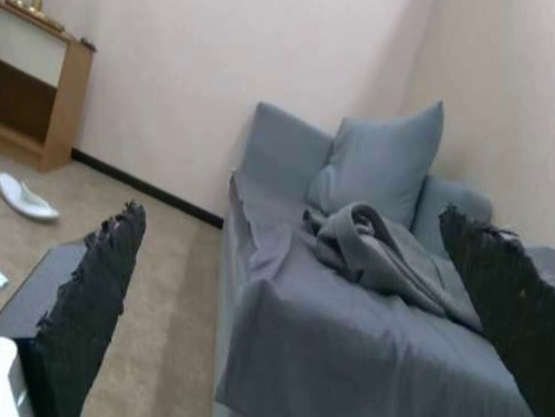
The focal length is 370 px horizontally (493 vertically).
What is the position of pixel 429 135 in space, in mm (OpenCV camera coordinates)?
(568, -206, 1396)

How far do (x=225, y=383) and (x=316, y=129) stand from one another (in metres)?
1.483

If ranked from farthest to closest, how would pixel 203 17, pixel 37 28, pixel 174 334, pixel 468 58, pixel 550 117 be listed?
pixel 203 17 > pixel 468 58 > pixel 37 28 > pixel 550 117 > pixel 174 334

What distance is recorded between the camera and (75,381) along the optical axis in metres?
0.083

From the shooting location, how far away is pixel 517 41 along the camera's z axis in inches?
53.98

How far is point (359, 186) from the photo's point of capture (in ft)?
4.990

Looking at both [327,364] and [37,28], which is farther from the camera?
[37,28]

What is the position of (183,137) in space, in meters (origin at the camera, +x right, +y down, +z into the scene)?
(-0.505, -0.284, 1.947)

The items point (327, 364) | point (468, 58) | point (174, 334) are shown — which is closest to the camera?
point (327, 364)

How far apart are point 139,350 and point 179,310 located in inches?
9.58

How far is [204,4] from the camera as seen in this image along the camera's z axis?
1.891m

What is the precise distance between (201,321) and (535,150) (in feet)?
3.656

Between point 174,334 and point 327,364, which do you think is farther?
point 174,334

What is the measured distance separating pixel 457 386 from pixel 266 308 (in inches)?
12.94

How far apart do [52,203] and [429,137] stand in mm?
1403

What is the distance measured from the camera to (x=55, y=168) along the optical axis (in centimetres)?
161.7

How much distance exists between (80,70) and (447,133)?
5.484 ft

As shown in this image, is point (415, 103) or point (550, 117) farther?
point (415, 103)

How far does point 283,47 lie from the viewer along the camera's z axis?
6.467ft

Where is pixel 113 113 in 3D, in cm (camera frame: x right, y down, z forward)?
(-85.3, -37.0, 187.1)

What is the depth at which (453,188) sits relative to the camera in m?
1.280

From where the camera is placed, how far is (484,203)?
1.253 meters

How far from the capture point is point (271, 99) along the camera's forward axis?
6.538ft
